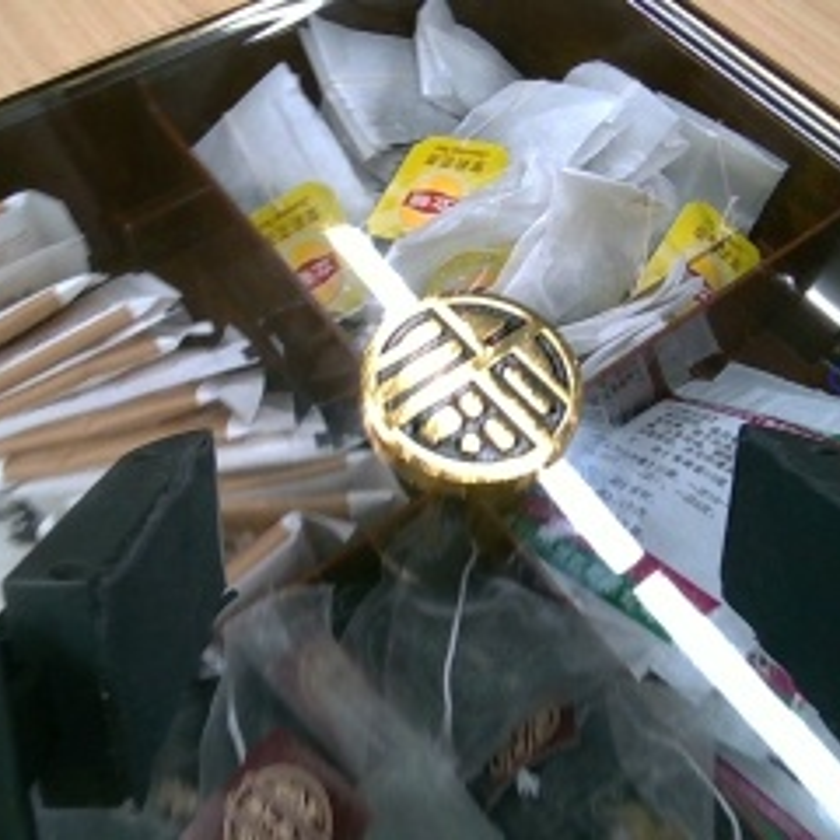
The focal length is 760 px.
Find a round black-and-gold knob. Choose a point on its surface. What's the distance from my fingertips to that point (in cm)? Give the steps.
Where the fingertips would meet: pixel (468, 464), depth: about 11.2 cm
Round black-and-gold knob: pixel (467, 362), depth: about 11.3 cm
Forward = object depth - fingertip depth = 11.3 - 11.2 = 0.1 cm
Right of the fingertips: about 0.0 cm
Down from the fingertips: about -1.5 cm
Total distance = sqrt(forward^2 + right^2 + down^2) = sqrt(0.1^2 + 0.0^2 + (-1.5)^2) = 1.5 cm
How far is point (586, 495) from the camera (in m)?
0.164
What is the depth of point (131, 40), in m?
0.276
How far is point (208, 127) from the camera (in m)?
0.199
